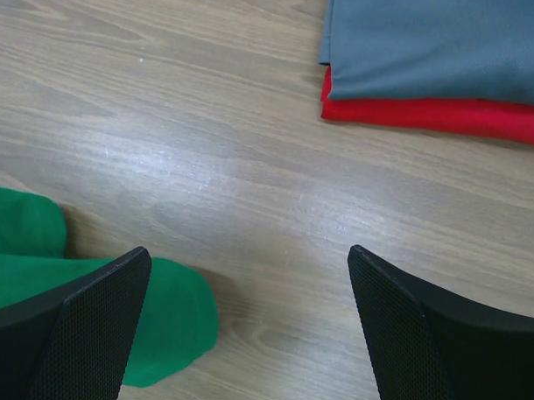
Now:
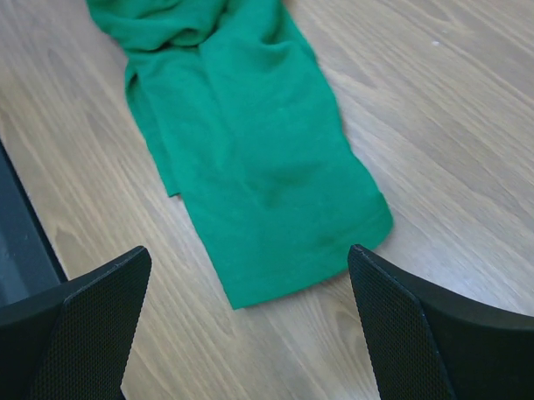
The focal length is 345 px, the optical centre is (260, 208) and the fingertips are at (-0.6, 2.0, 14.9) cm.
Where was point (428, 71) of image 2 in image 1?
[147, 84]
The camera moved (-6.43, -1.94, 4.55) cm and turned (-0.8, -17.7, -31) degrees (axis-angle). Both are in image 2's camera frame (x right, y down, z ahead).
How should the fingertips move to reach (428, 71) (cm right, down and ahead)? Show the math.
Same point in image 1: (147, 84)
Lens distortion: small
Without the rotation = (147, 84) rotated by (0.8, 17.7, 31) degrees = (331, 69)
Shift in x = 331 - 428 = -97 px
Pixels from centre = 331 - 260 = 71 px
Depth = (focal length * move right - pixels from centre * move ahead) / shift = (345 * (-6.43) - 71 * 4.55) / (-97) = (-2218.35 - 323.05) / (-97) = -2541.4 / (-97) = 26.2 cm
Right of the camera ≈ 12.9 cm
Down from the camera ≈ -10.6 cm
Offset = (right, down, depth) - fingertips = (12.9, -10.6, 26.2) - (-0.6, 2.0, 14.9) = (13.5, -12.6, 11.3) cm
Is that point where the fingertips would close? no
